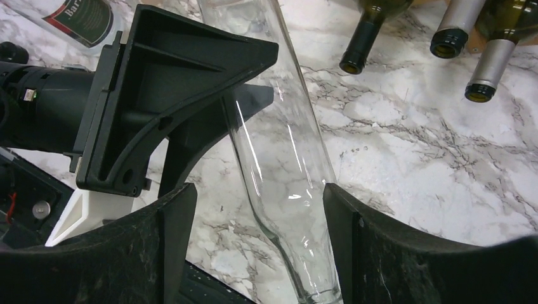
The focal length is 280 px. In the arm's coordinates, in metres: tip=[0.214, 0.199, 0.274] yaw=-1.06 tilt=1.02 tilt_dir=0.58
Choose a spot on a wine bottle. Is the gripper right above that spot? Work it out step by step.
Wine bottle: at (507, 22)
Where the gripper would land: (287, 191)
Gap right in the picture ≈ 0.263 m
Gap up in the picture ≈ 0.192 m
Picture right, in the arm's axes = (cos(yaw), sin(yaw)) = (cos(-1.06), sin(-1.06)) = (0.489, -0.872)
Picture up, in the arm's axes = (-sin(yaw), cos(yaw)) = (0.872, 0.489)
Move = gap right * picture right + gap up * picture up = 0.263 * (0.489, -0.872) + 0.192 * (0.872, 0.489) = (0.296, -0.135) m
New position = tip + move = (0.214, 0.199) + (0.296, -0.135) = (0.510, 0.064) m
Length of the move = sqrt(0.296^2 + (-0.135)^2) = 0.325 m
Lined up (within 0.02 m)? 0.325 >= 0.02, so no
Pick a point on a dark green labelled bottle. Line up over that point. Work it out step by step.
Dark green labelled bottle: at (451, 37)
Where the gripper would land: (287, 191)
Gap right in the picture ≈ 0.160 m
Gap up in the picture ≈ 0.137 m
Picture right, in the arm's axes = (cos(yaw), sin(yaw)) = (cos(-1.06), sin(-1.06)) = (0.489, -0.872)
Picture up, in the arm's axes = (-sin(yaw), cos(yaw)) = (0.872, 0.489)
Move = gap right * picture right + gap up * picture up = 0.160 * (0.489, -0.872) + 0.137 * (0.872, 0.489) = (0.198, -0.073) m
New position = tip + move = (0.214, 0.199) + (0.198, -0.073) = (0.412, 0.126) m
Length of the move = sqrt(0.198^2 + (-0.073)^2) = 0.211 m
Lined up before the move (within 0.02 m)? 0.211 >= 0.02, so no
